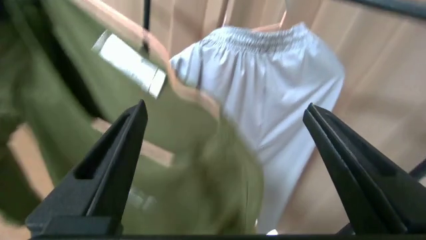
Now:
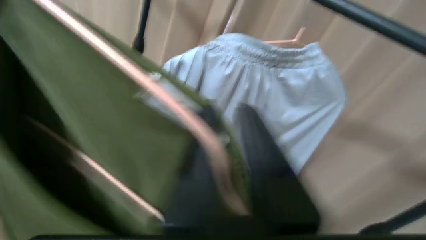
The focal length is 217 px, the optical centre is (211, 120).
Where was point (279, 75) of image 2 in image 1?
[272, 58]
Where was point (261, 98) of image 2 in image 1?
[259, 83]
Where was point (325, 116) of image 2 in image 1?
[326, 93]
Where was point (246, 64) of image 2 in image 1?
[239, 52]
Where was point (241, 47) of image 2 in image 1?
[231, 37]
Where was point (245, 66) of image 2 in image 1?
[238, 54]
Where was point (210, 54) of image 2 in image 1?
[204, 48]
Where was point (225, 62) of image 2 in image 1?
[219, 53]
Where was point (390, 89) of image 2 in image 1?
[389, 58]
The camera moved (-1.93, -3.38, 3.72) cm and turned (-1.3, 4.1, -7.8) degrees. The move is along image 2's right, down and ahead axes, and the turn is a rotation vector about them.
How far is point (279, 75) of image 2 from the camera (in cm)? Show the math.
In image 1: (272, 58)
Lens distortion: small
Without the rotation = (272, 58) rotated by (1.3, -4.1, 7.8) degrees = (264, 62)
Disparity in x = 264 - 279 = -15 px
Pixels from centre = 264 - 211 = 53 px
Depth = (focal length * move right - pixels from centre * move ahead) / disparity = (217 * (-1.93) - 53 * 3.72) / (-15) = (-418.81 - 197.16) / (-15) = -615.97 / (-15) = 41.1 cm
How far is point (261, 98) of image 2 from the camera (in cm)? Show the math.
In image 1: (259, 83)
Lens distortion: small
Without the rotation = (259, 83) rotated by (1.3, -4.1, 7.8) degrees = (248, 84)
Disparity in y = 84 - 98 = -14 px
Pixels from centre = 84 - 120 = -36 px
Depth = (focal length * move down - pixels from centre * move ahead) / disparity = (217 * (-3.38) - (-36) * 3.72) / (-14) = (-733.46 - (-133.92)) / (-14) = -599.54 / (-14) = 42.8 cm
